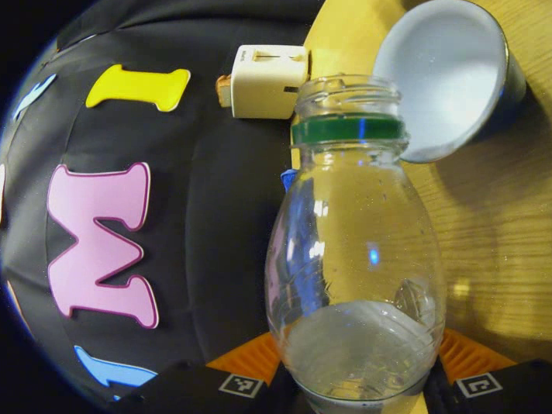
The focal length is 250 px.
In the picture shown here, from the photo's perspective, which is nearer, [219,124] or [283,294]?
[283,294]

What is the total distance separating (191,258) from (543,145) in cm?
53.4

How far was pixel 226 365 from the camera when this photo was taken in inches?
3.29

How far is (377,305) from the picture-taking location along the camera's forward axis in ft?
0.21

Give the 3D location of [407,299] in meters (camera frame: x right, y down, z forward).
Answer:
(0.038, 0.033, 0.063)

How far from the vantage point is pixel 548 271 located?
0.06 metres

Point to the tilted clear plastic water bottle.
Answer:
[354,258]

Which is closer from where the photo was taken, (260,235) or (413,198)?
(413,198)

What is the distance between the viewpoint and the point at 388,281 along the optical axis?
0.07 m

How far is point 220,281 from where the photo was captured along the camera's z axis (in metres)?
0.48

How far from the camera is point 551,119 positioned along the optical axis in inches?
1.86

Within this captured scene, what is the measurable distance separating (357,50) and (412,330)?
308 mm

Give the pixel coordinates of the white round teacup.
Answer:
(451, 76)

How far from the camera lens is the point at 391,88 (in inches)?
2.71

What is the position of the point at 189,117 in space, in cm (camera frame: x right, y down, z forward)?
(-21.4, -22.5, 51.8)

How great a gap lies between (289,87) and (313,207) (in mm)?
482

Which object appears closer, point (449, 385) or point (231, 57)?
point (449, 385)

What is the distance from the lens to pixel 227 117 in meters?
0.56

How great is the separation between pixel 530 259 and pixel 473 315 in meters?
0.06
